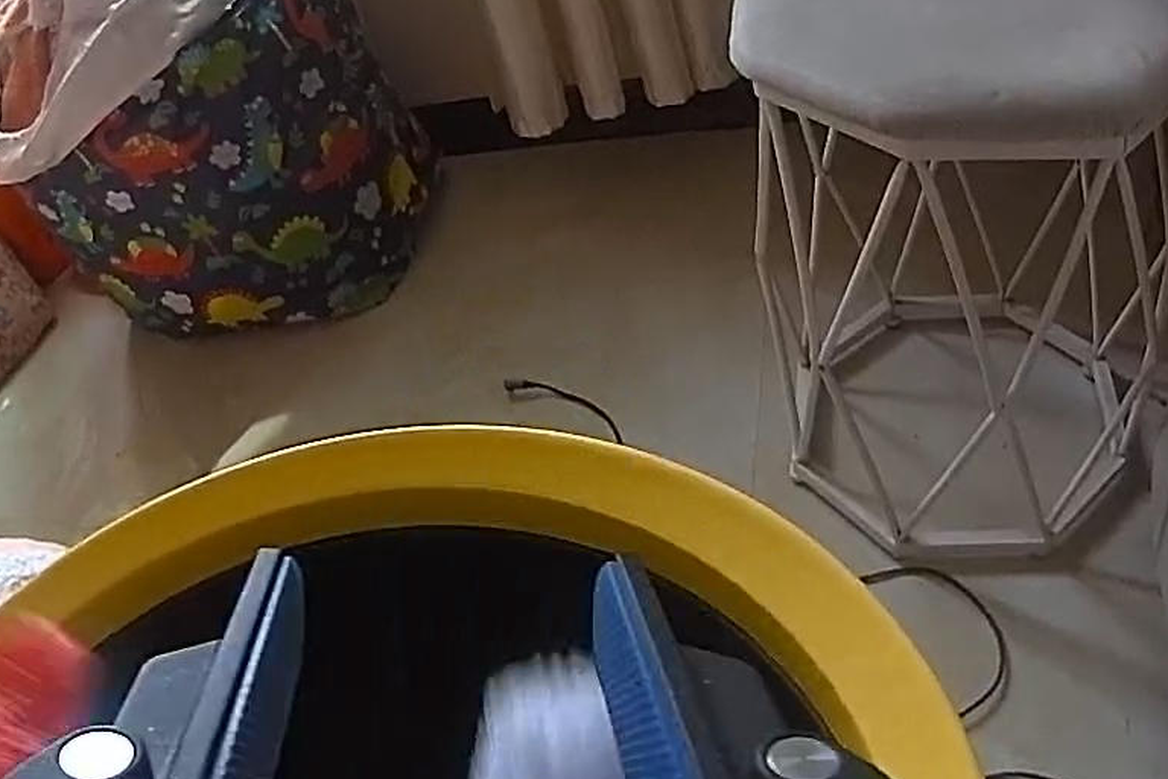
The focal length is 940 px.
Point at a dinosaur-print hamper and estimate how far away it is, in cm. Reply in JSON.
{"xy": [265, 177], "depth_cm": 109.3}
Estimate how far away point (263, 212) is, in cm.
111.6
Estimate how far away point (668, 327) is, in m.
1.041
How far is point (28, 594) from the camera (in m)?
0.246
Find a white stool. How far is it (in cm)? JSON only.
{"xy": [949, 47], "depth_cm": 48.5}
